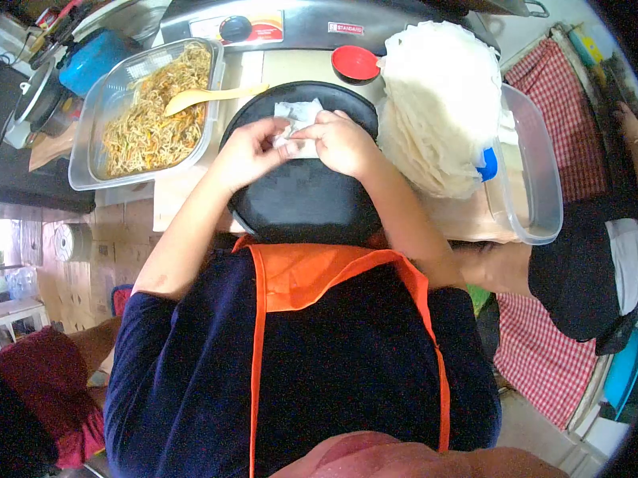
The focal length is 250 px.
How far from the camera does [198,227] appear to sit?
285mm

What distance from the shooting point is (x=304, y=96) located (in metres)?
0.376

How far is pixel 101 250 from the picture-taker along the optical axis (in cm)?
92.6

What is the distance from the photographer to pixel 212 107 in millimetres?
304

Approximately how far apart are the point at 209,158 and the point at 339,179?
220mm

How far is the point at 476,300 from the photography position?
110.7cm

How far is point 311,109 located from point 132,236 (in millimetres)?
1112

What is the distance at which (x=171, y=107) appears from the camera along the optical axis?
286 mm

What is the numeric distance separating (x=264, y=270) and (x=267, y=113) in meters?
0.268

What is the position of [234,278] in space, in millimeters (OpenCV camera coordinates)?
(-110, 52, 307)

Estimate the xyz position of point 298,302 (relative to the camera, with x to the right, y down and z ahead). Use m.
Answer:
(-0.020, 0.063, 0.239)

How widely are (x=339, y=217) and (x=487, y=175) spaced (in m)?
0.270

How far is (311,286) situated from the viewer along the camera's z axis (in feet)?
0.854

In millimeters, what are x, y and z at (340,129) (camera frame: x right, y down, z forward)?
(30, -143, 298)

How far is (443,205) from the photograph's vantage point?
1.301 ft

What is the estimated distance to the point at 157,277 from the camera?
0.258m

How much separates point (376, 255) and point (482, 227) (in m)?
0.323
